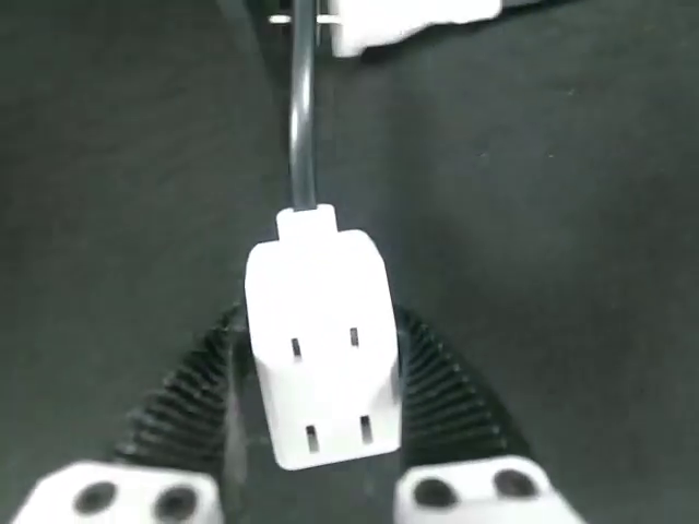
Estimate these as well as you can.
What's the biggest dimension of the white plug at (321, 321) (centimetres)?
6.1 cm

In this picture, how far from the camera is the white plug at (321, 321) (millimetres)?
114 mm

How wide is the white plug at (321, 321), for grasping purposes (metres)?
0.033 m

